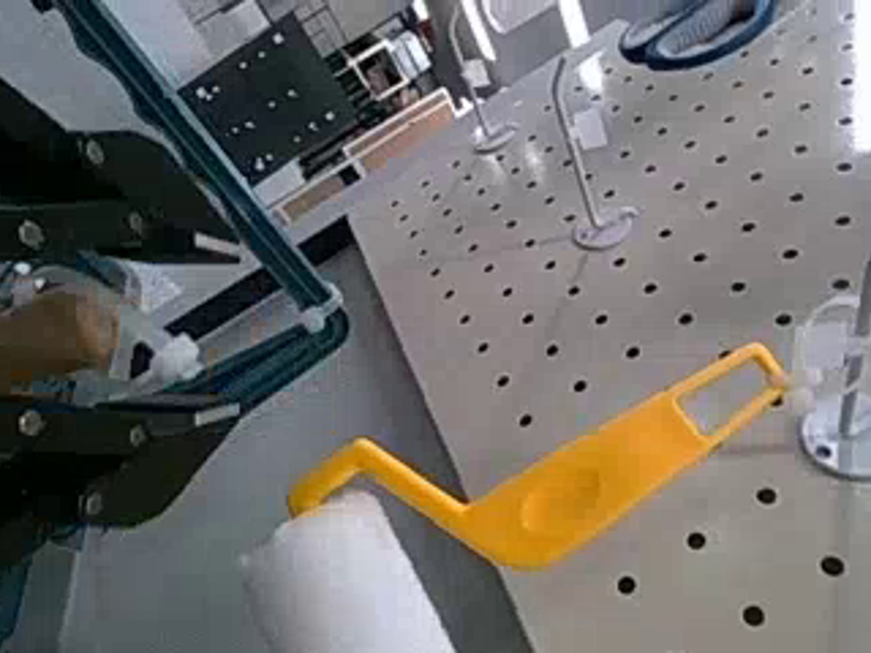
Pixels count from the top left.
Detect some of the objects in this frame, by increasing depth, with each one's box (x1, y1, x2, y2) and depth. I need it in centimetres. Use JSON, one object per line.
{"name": "yellow paint roller", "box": [289, 343, 787, 569], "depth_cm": 15.2}
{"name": "white metal hook stand", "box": [553, 54, 640, 250], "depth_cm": 33.5}
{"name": "white metal hook stand", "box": [449, 5, 517, 152], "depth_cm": 46.8}

